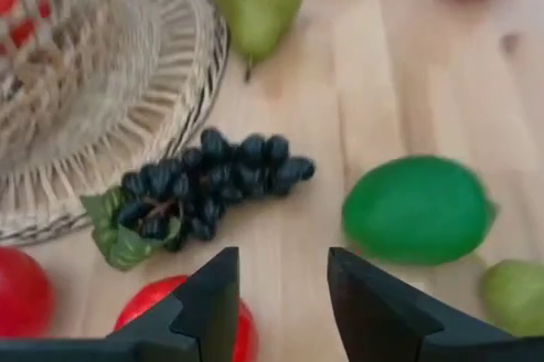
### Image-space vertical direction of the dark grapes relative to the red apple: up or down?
Up.

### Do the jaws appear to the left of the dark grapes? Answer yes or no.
No.

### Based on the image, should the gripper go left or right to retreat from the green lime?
Left.

